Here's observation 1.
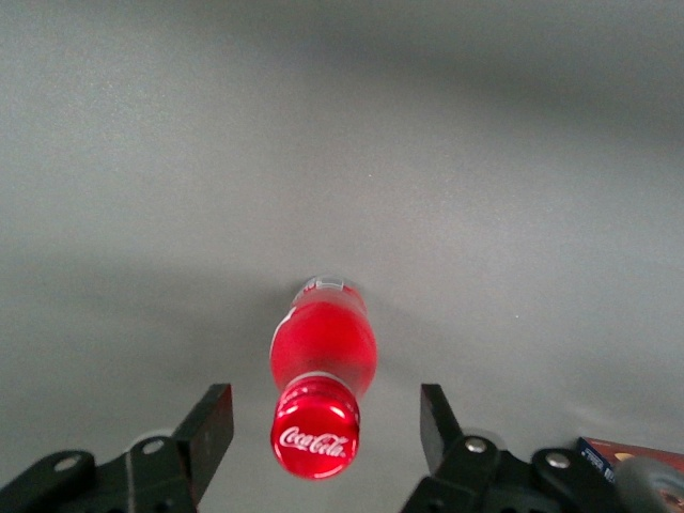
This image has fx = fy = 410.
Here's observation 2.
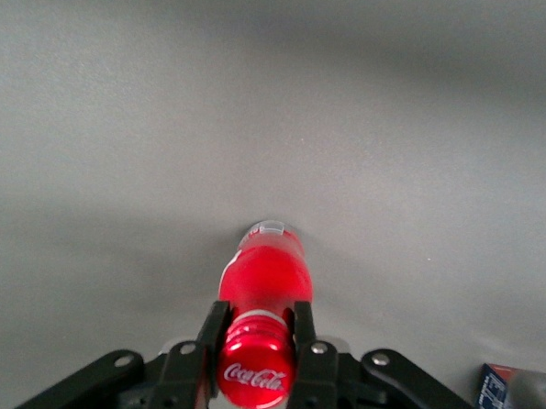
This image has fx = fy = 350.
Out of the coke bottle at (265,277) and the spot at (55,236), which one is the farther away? The spot at (55,236)
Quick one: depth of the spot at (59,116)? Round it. Roughly 27 cm
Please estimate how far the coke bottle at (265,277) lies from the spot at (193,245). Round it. Roughly 13 cm
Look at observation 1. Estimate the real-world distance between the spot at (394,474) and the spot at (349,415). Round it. Roughly 22 cm
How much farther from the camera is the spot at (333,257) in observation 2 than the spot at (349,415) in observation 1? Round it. 17 cm
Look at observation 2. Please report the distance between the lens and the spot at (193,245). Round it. Roughly 29 cm
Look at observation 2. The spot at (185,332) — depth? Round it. Roughly 29 cm
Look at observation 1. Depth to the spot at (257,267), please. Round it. Roughly 29 cm
